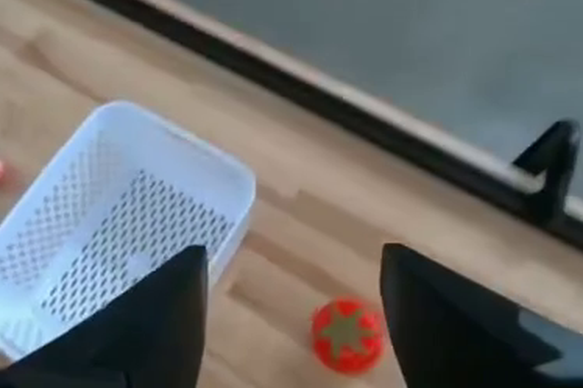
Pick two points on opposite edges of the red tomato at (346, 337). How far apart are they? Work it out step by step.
Real span: about 5.4 cm
Edges: (346, 298), (346, 374)
Apparent span = 374 - 298 = 76 px
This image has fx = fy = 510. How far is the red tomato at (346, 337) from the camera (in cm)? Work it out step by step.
Depth = focal length * real span / apparent span = 510 * 5.4 / 76 = 36.2 cm
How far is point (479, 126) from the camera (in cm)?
141.2
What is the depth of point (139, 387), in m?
0.06
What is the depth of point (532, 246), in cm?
42.5
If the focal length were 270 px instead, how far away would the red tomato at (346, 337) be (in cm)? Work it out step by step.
Depth = focal length * real span / apparent span = 270 * 5.4 / 76 = 19.2 cm
